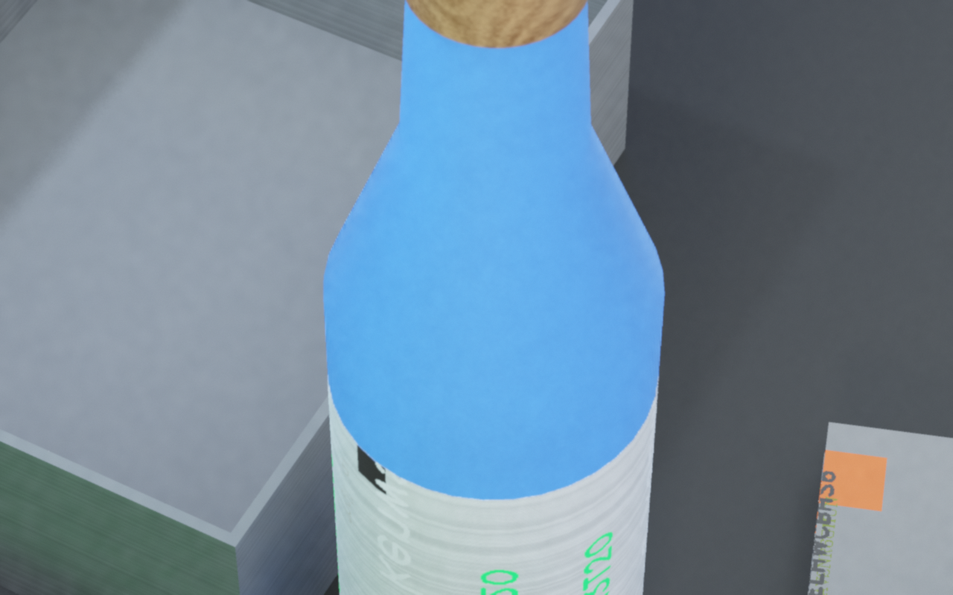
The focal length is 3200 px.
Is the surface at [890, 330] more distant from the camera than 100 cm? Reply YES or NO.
NO
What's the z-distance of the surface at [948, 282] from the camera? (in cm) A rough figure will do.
approximately 74 cm
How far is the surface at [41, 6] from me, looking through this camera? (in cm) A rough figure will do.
approximately 79 cm
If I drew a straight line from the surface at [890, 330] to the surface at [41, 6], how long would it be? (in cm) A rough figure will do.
approximately 23 cm
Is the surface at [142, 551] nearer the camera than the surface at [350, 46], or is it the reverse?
the surface at [142, 551]
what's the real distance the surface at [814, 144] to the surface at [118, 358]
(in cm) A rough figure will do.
approximately 18 cm
